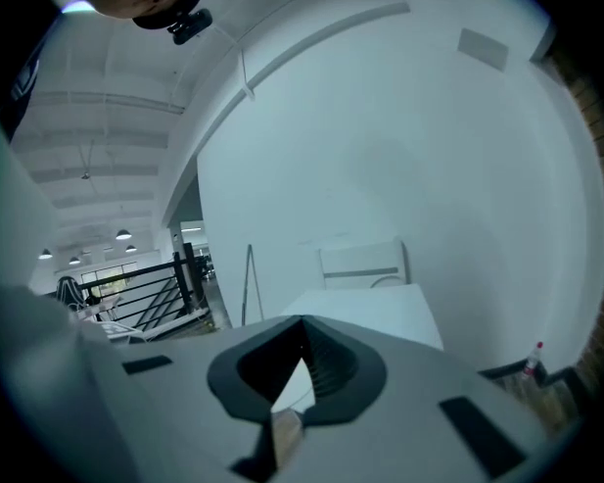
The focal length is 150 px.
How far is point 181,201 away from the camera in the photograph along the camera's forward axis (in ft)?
7.446

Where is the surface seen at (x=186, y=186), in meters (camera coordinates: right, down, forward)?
(-1.774, -0.837, 1.855)

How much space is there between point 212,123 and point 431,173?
1591 millimetres

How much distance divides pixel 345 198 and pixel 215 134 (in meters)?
1.334

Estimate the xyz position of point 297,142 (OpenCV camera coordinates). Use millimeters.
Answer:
(-25, -489, 649)

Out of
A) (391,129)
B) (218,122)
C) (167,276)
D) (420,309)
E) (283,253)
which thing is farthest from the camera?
(167,276)

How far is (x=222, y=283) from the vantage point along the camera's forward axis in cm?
131.6

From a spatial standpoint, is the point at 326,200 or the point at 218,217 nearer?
the point at 326,200

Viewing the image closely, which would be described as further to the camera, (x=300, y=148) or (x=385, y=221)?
(x=300, y=148)

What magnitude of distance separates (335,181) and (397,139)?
0.297m

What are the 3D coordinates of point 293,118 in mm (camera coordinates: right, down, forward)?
(-48, -641, 634)

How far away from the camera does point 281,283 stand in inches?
33.64

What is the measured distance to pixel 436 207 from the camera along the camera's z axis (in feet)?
1.300

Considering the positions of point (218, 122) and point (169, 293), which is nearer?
point (218, 122)

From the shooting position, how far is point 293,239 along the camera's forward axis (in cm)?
75.4

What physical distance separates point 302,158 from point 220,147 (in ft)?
2.844

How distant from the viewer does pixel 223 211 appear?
109.2 cm

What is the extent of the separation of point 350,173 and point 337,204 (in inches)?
5.36

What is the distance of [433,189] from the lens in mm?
392

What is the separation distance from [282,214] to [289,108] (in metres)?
0.590

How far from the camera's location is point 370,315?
334mm

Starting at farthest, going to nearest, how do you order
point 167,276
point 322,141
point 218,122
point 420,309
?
1. point 167,276
2. point 218,122
3. point 322,141
4. point 420,309

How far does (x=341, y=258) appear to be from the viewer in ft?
1.971
